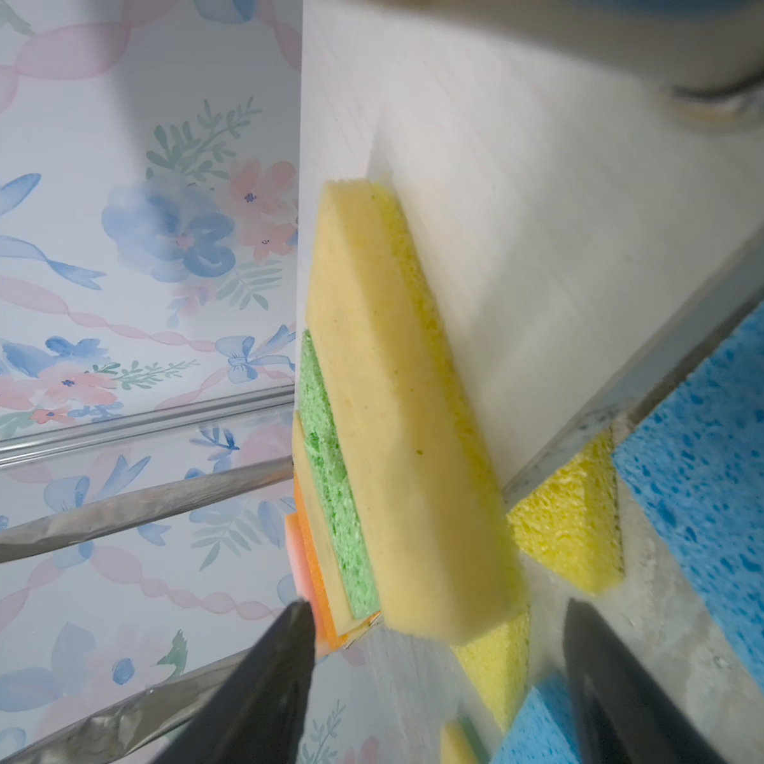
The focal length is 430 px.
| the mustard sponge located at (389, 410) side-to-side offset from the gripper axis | 1.6cm left |
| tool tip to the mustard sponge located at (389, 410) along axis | 3.6cm |
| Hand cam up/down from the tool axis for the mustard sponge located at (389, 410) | Up |
